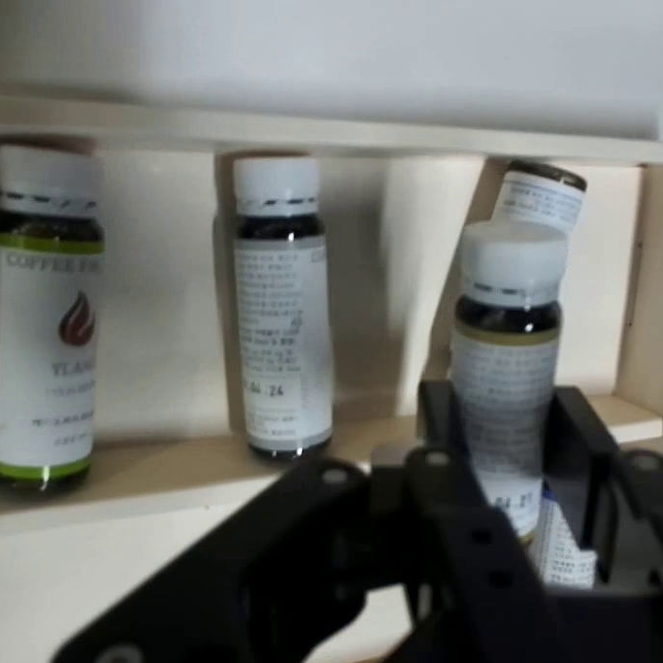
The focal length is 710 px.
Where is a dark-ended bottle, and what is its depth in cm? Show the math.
Location: (281, 244)
Edge pixels: (238, 310), (327, 305)
Span in pixels = √((327 − 238)² + (310 − 305)²) = 89 px
Real span ≈ 2.3 cm
Depth = focal length × real span ÷ span in pixels = 710 × 2.3 ÷ 89 = 18.3 cm
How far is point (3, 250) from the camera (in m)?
0.155
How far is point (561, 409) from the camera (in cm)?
16.0
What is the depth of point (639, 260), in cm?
24.7
